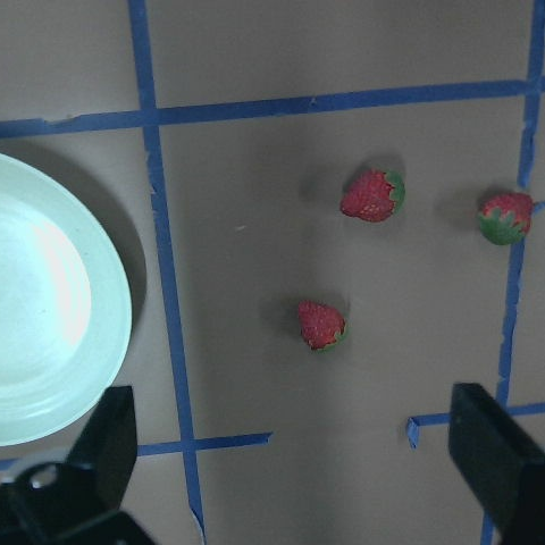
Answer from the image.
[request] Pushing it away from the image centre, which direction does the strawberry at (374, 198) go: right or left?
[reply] Right.
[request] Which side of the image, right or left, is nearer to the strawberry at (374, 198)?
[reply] Right.
